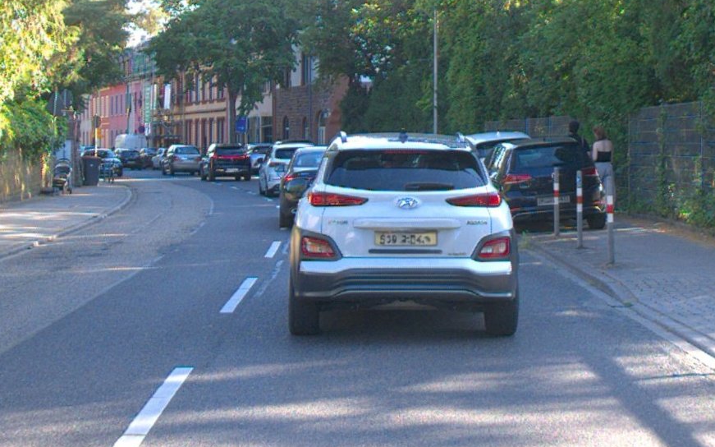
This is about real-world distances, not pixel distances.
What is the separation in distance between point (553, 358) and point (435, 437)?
2.64 m

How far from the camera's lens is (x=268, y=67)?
7442 centimetres

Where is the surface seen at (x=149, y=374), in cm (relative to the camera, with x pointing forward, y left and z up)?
(887, 137, -94)

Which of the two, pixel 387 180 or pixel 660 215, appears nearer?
pixel 387 180

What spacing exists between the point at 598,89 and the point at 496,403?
19023 millimetres

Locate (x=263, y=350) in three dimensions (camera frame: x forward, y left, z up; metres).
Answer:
(9.88, 0.69, -0.89)

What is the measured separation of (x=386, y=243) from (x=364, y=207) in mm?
303

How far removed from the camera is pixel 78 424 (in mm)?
7357

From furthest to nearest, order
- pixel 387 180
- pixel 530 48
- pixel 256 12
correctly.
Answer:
pixel 256 12, pixel 530 48, pixel 387 180

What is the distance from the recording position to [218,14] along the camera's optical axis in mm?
72586

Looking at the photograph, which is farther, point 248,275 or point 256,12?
point 256,12

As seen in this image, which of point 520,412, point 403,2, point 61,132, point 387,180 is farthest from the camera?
point 403,2

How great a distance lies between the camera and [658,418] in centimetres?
746

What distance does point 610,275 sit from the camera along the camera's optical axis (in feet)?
47.7

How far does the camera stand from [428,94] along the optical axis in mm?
47512

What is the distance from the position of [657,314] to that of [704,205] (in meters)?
8.31

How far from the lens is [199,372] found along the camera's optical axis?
352 inches

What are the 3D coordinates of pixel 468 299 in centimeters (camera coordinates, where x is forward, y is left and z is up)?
(967, -81, -53)

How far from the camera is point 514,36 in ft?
121

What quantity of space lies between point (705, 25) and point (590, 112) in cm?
889

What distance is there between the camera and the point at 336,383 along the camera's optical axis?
8.53m

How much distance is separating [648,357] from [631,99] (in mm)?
15445
